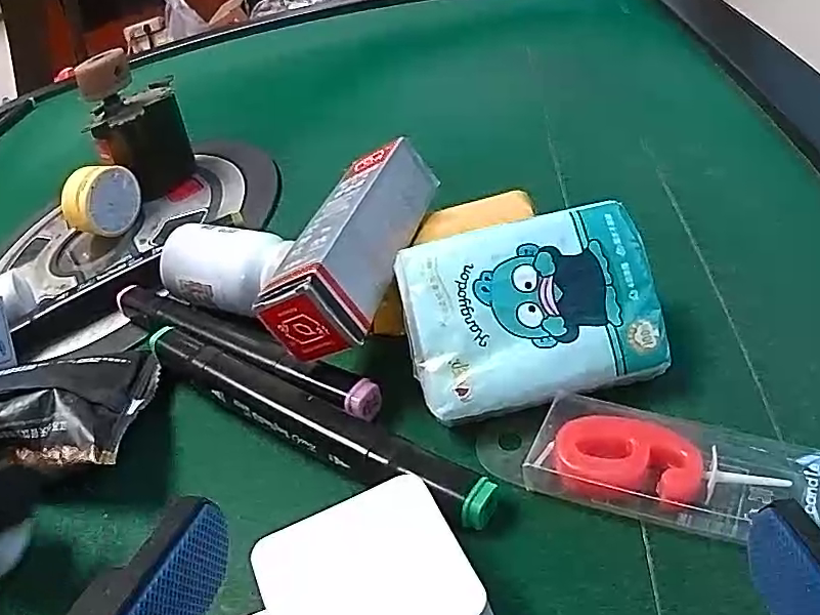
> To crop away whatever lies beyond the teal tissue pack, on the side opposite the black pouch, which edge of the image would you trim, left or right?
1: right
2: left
1
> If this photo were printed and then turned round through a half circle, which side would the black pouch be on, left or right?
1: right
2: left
1
